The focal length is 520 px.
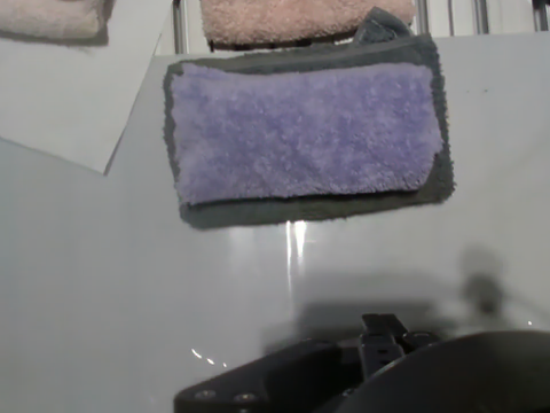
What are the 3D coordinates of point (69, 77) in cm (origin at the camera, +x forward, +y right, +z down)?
(40.0, -15.6, -9.8)

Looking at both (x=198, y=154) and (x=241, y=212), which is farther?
(x=241, y=212)

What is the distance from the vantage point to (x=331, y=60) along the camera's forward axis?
0.347m

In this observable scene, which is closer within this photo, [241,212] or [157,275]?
[241,212]

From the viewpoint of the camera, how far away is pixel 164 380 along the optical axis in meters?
0.380

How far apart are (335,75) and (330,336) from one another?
0.187 m

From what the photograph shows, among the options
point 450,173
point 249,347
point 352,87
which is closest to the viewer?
point 352,87

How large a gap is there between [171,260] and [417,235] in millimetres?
184

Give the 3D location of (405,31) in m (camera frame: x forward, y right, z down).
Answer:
(0.349, 0.088, -0.118)

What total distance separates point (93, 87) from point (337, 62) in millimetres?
187

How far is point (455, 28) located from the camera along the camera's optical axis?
1.281 feet

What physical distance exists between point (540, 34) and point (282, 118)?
224 millimetres

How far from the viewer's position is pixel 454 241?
0.380 metres

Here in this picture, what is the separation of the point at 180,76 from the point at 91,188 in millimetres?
131

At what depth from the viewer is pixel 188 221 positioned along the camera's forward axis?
0.361 metres

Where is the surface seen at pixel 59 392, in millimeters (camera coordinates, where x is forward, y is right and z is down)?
(383, -157, 135)

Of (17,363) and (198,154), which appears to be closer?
(198,154)

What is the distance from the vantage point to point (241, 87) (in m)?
0.307

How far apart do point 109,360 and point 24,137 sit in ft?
0.586

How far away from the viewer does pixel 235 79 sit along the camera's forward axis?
12.33 inches

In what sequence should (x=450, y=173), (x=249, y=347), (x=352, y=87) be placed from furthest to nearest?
(x=249, y=347) > (x=450, y=173) > (x=352, y=87)

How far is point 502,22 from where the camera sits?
38.9cm

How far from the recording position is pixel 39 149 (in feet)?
1.303
